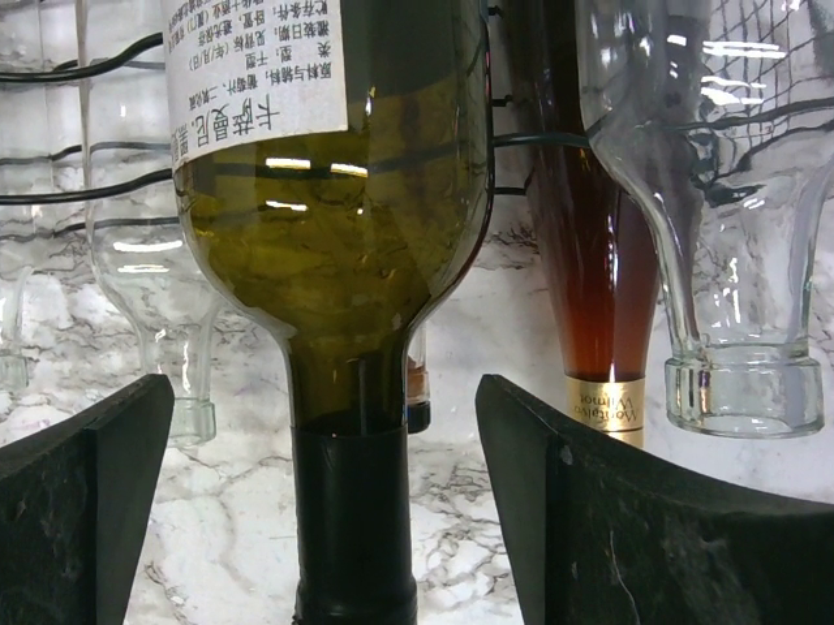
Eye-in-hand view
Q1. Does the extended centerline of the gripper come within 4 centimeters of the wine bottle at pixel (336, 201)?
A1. No.

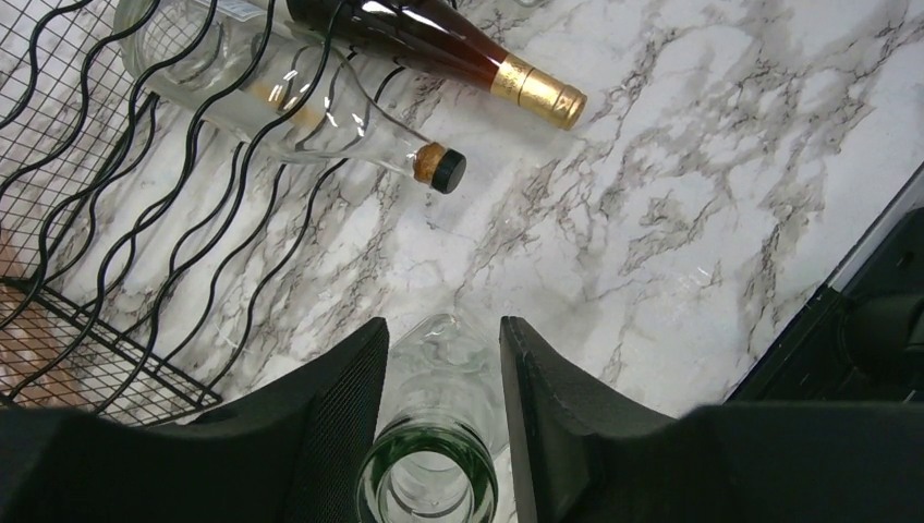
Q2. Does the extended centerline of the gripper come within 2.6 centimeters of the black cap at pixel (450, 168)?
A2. No.

